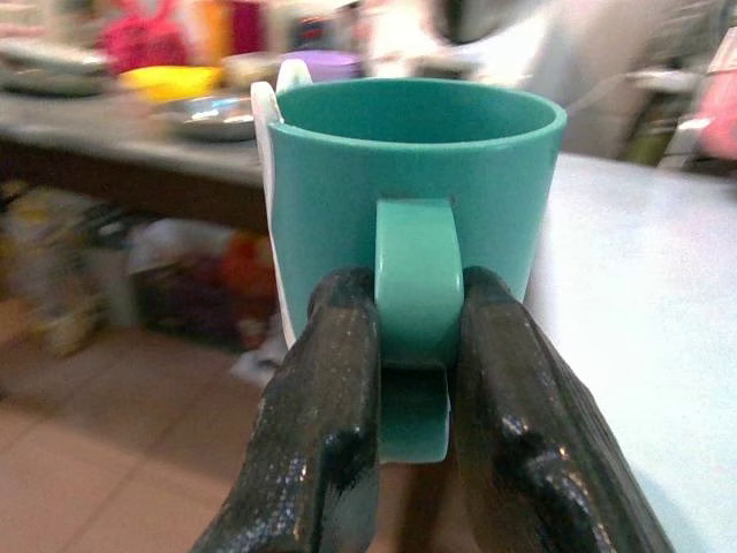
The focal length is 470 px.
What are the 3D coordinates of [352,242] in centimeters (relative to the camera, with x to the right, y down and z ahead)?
(-0.4, -0.5, 10.3)

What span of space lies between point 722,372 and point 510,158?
9.78 inches

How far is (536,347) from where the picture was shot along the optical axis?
0.217 feet

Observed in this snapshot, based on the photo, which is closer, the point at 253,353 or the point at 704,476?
the point at 704,476

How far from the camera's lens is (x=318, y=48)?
41.64 inches

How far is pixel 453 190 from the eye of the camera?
9.4 cm

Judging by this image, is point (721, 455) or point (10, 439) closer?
point (721, 455)

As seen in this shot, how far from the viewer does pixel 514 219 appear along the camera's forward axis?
0.11 m

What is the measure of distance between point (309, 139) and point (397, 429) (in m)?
0.06

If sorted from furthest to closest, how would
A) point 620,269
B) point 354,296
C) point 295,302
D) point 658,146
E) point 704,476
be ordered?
point 658,146, point 620,269, point 704,476, point 295,302, point 354,296

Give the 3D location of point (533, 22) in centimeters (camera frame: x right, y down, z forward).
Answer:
(28.9, -42.8, 81.5)

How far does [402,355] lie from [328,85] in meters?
0.11

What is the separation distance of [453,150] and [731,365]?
0.27 metres

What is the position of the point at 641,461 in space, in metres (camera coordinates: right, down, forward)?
(0.116, 0.083, 0.196)

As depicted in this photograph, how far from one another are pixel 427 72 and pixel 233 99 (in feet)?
1.14

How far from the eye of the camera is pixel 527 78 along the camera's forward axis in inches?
34.05

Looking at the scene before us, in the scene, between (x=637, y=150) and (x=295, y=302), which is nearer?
(x=295, y=302)

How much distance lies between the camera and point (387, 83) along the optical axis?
15.8 cm

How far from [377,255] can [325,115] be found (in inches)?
3.53

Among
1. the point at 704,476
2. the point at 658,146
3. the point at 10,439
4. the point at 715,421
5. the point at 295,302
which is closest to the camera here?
the point at 295,302

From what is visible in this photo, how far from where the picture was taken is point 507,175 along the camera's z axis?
0.10 metres

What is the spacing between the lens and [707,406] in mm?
232

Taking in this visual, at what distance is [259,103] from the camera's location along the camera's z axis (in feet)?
0.39
